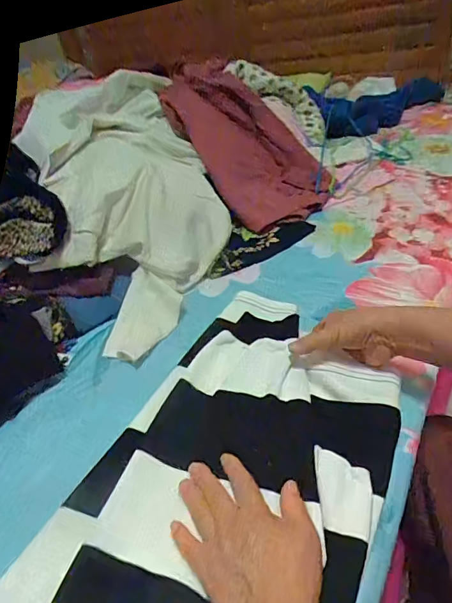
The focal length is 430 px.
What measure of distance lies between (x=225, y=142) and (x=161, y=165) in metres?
0.206

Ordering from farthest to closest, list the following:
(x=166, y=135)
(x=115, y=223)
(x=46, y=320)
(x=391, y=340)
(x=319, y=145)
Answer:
(x=319, y=145)
(x=166, y=135)
(x=115, y=223)
(x=46, y=320)
(x=391, y=340)

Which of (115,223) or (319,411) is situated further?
(115,223)

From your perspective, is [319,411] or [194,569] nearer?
[194,569]

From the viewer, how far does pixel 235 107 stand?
87.6 centimetres

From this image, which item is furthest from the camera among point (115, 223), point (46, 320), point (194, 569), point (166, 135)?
point (166, 135)

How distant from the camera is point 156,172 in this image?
2.332 ft

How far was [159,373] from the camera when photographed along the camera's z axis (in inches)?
21.14

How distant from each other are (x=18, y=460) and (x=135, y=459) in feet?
0.497

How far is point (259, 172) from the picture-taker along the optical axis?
33.34 inches

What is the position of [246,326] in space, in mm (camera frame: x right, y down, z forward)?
(28, 33, 569)

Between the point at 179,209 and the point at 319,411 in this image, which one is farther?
the point at 179,209

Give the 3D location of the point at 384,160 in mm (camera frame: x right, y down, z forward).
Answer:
(355, -317, 953)

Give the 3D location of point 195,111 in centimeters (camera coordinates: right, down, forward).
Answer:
(-6.5, -40.4, 90.6)

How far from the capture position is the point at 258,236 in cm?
77.1

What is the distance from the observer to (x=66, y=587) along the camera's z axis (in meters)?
0.348

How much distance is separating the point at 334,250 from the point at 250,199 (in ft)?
0.817

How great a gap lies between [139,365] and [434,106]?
1046 mm

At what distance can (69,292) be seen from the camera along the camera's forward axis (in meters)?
0.668

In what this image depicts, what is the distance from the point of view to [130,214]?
687 millimetres

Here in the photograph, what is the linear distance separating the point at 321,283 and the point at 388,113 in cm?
78.4

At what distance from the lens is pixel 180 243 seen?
681mm

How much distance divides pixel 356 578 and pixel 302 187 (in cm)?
68.4
